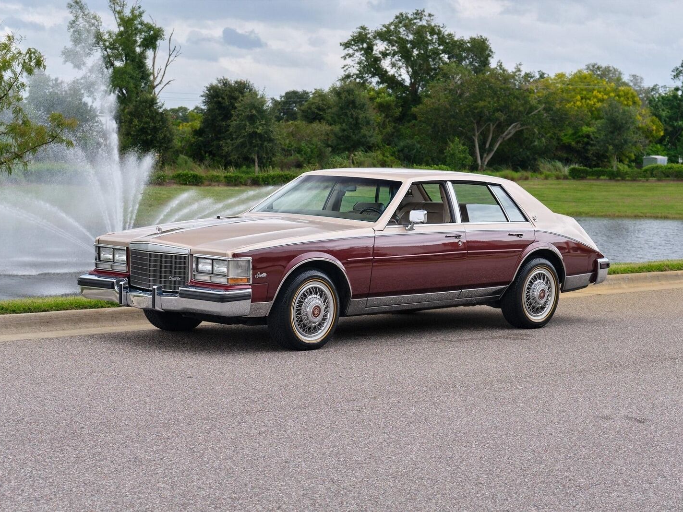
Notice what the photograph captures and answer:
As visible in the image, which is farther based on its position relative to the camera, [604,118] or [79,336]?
[604,118]

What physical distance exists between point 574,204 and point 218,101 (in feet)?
73.4

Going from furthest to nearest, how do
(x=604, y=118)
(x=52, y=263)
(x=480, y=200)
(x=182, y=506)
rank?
(x=604, y=118) → (x=52, y=263) → (x=480, y=200) → (x=182, y=506)

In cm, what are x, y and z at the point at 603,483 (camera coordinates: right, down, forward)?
(140, 122, 521)

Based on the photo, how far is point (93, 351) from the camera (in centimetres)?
849

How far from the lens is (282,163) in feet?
178

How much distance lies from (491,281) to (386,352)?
5.77 feet

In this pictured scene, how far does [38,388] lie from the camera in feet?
23.2

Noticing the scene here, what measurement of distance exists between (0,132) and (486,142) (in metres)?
62.9

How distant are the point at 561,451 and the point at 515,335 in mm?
4403

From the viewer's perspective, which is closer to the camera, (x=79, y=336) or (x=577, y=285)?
(x=79, y=336)

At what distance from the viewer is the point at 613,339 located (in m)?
10.0

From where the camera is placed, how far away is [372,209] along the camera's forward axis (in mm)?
9561

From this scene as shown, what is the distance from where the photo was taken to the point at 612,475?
5.36 metres

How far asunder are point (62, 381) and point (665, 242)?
23.1 meters

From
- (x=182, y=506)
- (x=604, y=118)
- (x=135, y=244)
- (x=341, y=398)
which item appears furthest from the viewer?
(x=604, y=118)

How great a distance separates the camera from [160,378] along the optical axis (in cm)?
752

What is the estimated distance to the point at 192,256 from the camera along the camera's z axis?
8.39 meters

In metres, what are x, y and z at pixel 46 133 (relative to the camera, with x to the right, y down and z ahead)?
(-4.80, -1.99, 15.90)

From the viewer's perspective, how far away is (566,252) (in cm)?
1079

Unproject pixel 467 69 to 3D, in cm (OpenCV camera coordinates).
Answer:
(1001, -1486, 7770)

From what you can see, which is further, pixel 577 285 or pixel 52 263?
pixel 52 263

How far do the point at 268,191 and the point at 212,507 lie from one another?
120ft
